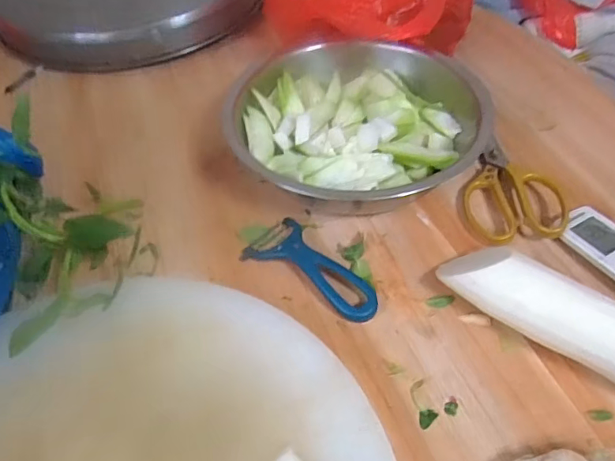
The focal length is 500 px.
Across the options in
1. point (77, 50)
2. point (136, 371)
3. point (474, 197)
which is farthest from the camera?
point (77, 50)

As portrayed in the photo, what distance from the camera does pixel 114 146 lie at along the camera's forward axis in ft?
2.020

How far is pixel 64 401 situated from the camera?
0.380 metres

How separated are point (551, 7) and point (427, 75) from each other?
1.393 feet

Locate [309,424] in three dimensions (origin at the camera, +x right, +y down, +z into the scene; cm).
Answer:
(0.1, 13.8, 36.1)

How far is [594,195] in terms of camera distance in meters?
0.538

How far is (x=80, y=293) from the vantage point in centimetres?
43.8

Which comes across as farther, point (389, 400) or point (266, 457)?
point (389, 400)

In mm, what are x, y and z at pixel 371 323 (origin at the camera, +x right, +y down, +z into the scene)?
(57, 83, 448)

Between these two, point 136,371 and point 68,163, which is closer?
point 136,371

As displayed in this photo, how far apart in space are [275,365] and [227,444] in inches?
2.50

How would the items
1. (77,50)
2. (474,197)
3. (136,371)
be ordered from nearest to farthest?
(136,371) → (474,197) → (77,50)

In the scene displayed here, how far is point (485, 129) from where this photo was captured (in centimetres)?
50.2

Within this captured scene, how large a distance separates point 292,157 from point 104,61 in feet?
1.237

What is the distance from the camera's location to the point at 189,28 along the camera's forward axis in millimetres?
714

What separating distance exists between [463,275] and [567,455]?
0.150 metres

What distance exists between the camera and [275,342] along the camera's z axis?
395 mm

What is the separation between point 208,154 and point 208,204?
0.256 ft

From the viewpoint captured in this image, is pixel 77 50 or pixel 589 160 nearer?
pixel 589 160

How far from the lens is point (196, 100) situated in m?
0.668

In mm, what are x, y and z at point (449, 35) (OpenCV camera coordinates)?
(191, -262, 668)

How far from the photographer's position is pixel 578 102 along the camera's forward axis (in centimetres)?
62.9

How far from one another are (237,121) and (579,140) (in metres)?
0.405
